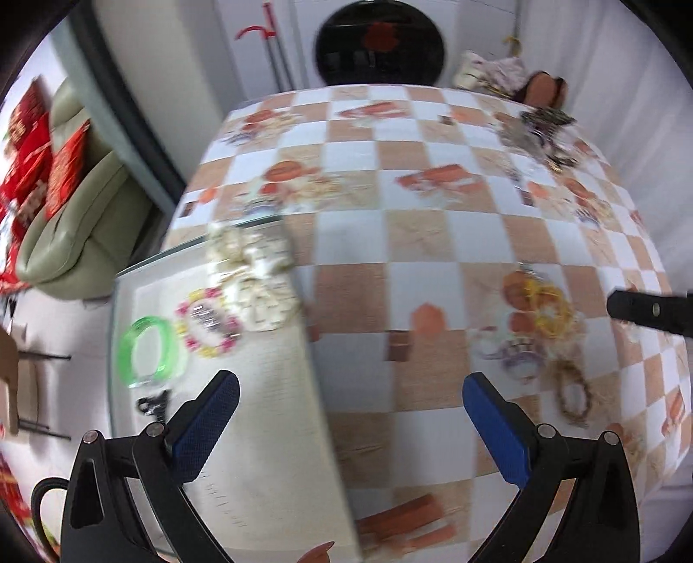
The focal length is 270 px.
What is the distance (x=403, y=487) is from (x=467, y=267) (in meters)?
0.198

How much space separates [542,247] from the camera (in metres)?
0.236

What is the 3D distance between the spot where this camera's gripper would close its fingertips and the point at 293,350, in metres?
0.091

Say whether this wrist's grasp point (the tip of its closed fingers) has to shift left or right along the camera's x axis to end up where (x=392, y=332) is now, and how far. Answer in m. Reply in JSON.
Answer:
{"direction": "right", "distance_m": 0.035}

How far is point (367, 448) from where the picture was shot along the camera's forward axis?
17.8 centimetres

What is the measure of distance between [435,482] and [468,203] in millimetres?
274

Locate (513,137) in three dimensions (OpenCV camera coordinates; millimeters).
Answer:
(254, -246, 302)

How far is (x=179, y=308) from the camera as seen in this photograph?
0.226m

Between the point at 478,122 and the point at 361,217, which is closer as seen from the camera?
the point at 361,217

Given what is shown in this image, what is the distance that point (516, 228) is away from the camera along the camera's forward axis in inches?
9.70

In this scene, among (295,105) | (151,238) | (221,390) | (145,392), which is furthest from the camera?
(151,238)

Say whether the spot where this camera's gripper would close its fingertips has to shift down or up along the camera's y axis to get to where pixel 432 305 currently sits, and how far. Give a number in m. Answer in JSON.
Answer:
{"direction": "up", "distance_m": 0.026}

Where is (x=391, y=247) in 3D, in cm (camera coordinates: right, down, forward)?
(3.9, -4.6, 24.5)

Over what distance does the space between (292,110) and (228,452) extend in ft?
1.550

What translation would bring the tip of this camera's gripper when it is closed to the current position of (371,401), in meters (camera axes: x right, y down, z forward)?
(0.017, 0.046, 0.062)

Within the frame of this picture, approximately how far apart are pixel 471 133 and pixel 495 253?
8.71 inches

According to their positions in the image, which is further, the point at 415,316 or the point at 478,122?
the point at 478,122

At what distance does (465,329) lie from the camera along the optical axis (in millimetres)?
209

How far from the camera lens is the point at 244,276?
0.211 m

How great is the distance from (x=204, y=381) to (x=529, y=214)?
0.384 meters

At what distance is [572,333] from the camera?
0.644 feet

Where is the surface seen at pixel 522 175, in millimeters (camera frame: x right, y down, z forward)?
(236, -164, 281)

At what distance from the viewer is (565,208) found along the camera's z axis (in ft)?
0.845

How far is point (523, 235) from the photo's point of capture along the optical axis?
24.3cm

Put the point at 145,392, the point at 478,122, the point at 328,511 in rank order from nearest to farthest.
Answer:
the point at 328,511
the point at 145,392
the point at 478,122

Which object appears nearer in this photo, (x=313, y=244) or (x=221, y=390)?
(x=221, y=390)

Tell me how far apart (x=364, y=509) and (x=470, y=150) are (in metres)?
0.421
